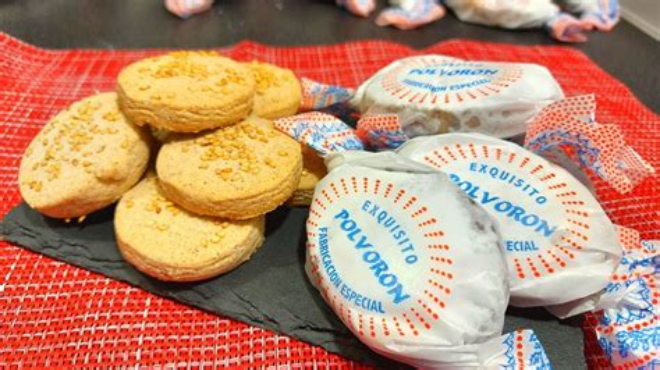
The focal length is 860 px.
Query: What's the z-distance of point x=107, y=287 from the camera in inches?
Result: 11.1in.
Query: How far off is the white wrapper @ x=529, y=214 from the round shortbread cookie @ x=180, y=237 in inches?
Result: 4.3in.
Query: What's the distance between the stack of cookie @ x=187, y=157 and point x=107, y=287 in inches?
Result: 2.0in.
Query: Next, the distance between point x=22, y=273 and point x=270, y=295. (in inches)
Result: 3.3in.
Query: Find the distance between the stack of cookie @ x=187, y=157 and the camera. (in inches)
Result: 11.1in.
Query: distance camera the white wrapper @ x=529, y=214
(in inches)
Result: 10.2in.
